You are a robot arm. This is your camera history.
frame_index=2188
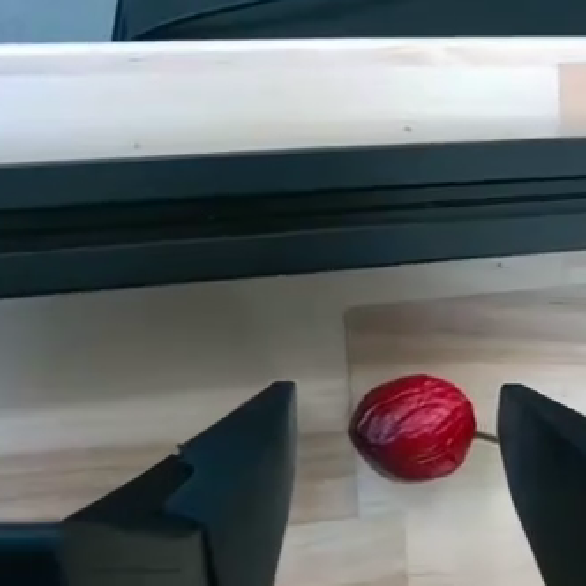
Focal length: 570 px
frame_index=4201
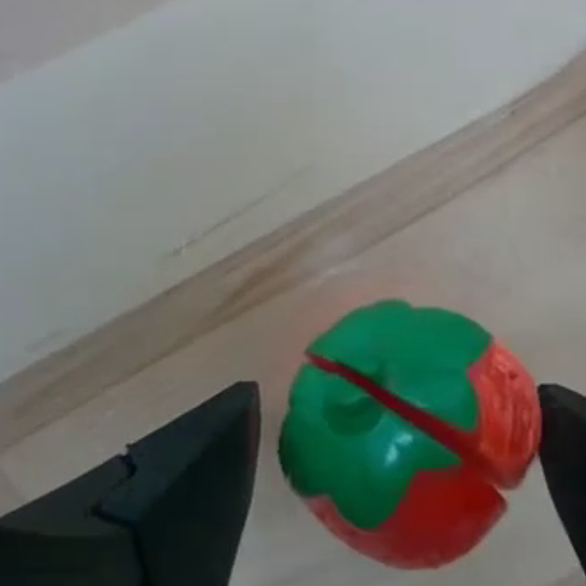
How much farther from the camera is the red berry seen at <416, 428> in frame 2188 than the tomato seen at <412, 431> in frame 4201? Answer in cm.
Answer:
2.1 centimetres
